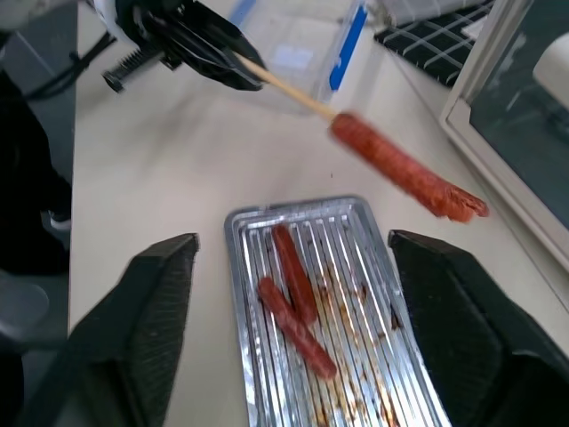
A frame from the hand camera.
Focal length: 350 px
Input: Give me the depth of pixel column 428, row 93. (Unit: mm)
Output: 425 mm.
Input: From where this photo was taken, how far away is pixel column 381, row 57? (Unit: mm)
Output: Close to 463 mm.
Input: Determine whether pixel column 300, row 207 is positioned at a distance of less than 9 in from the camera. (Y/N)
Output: N
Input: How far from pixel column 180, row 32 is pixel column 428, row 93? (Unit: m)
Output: Roughly 0.318 m.
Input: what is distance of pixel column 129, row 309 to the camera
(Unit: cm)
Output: About 6.2 cm from the camera.
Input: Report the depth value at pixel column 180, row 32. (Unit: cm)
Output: Maybe 22.7 cm.
